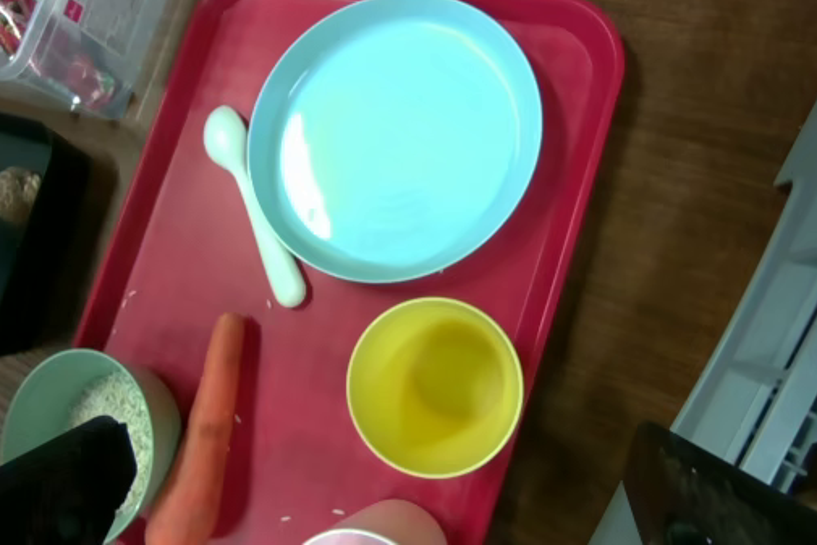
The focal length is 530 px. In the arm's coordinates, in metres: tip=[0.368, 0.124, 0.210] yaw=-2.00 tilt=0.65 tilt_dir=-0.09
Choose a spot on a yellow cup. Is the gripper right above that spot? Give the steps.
Yellow cup: pixel (437, 385)
Spot straight below the gripper: (467, 381)
Offset right in the image: about -0.016 m
Offset up in the image: about -0.003 m
Image right, in the arm's axes = (cos(yaw), sin(yaw)) = (cos(-2.00), sin(-2.00)) = (-0.416, -0.909)
Image up, in the arm's axes = (-sin(yaw), cos(yaw)) = (0.909, -0.416)
Move = offset right * image right + offset up * image up = -0.016 * (-0.416, -0.909) + (-0.003) * (0.909, -0.416) = (0.004, 0.016) m
New position = tip + move = (0.368, 0.124) + (0.004, 0.016) = (0.372, 0.140) m
Length of the move = sqrt(0.004^2 + 0.016^2) = 0.016 m
Lined up (within 0.02 m)? 0.016 < 0.02, so yes
